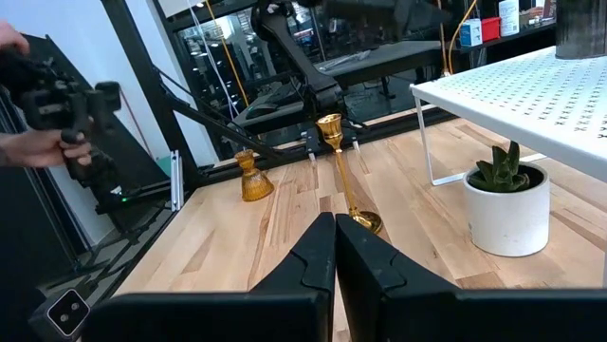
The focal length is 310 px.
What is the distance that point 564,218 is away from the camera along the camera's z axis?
344 millimetres

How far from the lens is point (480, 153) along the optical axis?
54.2cm

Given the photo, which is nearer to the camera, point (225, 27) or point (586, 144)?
point (586, 144)

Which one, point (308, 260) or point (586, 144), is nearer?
point (308, 260)

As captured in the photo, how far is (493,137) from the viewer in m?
0.588

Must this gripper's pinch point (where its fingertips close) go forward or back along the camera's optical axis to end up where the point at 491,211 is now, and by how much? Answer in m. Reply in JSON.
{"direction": "forward", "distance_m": 0.191}

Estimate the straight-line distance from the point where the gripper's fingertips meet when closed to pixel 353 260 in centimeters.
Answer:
3.2

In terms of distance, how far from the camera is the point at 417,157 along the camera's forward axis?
0.596m

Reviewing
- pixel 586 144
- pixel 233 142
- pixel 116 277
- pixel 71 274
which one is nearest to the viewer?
pixel 586 144

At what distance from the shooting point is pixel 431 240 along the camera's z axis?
0.372 m

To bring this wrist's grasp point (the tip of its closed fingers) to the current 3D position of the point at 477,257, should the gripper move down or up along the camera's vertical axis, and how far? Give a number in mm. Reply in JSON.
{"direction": "down", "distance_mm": 73}

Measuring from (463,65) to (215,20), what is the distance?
2.586m

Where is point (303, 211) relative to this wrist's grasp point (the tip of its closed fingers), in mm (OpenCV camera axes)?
(-22, 48, 419)

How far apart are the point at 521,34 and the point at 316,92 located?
2.444 metres

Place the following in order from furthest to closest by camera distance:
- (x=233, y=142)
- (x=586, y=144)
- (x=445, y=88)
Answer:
(x=233, y=142), (x=445, y=88), (x=586, y=144)

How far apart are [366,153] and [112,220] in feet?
10.008

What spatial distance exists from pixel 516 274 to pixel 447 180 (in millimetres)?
211

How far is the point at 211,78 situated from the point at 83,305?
3.464 metres

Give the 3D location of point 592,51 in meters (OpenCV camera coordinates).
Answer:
(0.295, -0.126, 0.319)

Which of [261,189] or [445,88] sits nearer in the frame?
[445,88]

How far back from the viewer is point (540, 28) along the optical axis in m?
2.327

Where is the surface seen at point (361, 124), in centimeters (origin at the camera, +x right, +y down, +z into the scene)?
(13.5, -12.2, 80.0)

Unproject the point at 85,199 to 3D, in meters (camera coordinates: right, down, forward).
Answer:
(-2.003, 0.239, 2.729)

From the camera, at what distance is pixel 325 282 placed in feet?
0.198

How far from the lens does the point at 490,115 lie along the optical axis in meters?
0.252

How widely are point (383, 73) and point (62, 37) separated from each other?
3.146 m

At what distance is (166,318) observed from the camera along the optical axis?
0.035 m
